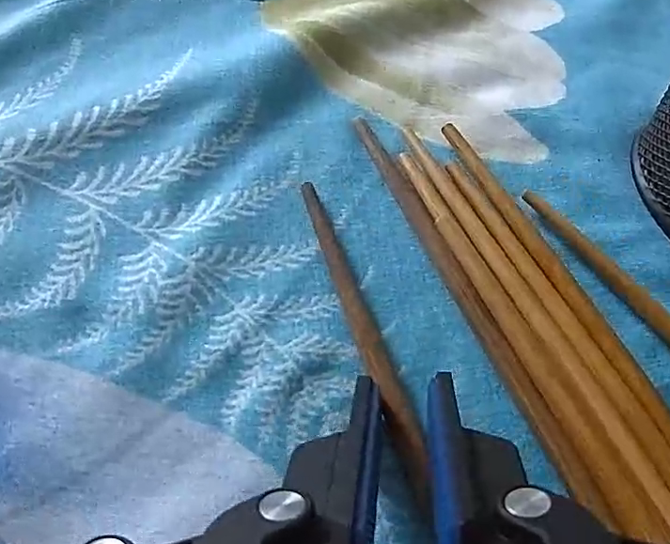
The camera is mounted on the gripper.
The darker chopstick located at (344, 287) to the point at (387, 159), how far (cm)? Close to 4.8cm.
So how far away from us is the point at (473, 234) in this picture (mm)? I'd say 160mm.
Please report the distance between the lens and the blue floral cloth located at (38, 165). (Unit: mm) Approximately 160mm.
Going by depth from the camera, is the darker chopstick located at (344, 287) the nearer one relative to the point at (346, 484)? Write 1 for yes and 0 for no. 0
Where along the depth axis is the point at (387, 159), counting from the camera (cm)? Roughly 17.3cm.
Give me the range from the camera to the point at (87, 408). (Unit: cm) Somewhere near 12.5cm.
